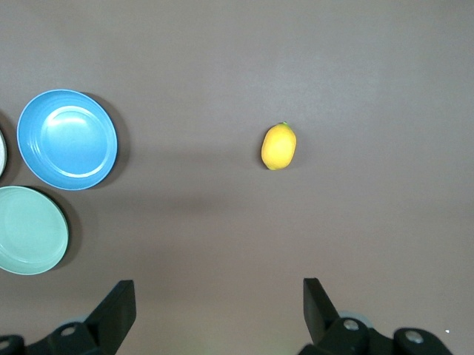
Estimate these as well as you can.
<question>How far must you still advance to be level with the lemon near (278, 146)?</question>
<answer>361 millimeters.</answer>
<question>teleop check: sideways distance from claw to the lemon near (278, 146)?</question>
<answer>86 millimeters right.</answer>
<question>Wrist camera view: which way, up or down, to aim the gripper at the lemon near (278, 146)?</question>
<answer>Up.</answer>
